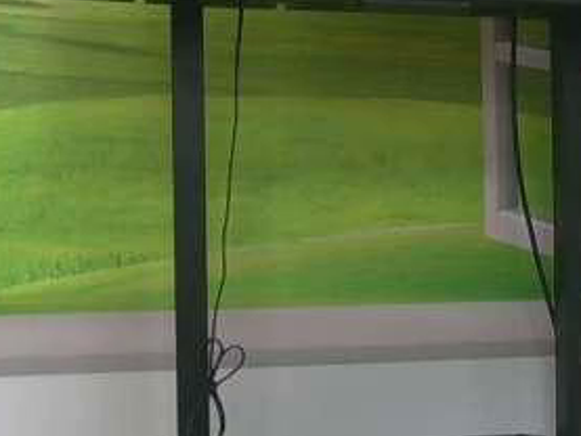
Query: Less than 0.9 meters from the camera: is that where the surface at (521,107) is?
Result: no
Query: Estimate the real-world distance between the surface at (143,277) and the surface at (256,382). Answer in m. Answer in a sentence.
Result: I'd say 0.22 meters.
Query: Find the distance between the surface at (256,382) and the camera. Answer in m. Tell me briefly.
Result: About 1.16 meters from the camera.
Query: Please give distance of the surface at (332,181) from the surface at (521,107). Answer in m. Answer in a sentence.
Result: That's roughly 0.30 meters.
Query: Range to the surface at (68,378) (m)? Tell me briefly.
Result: About 1.14 meters from the camera.
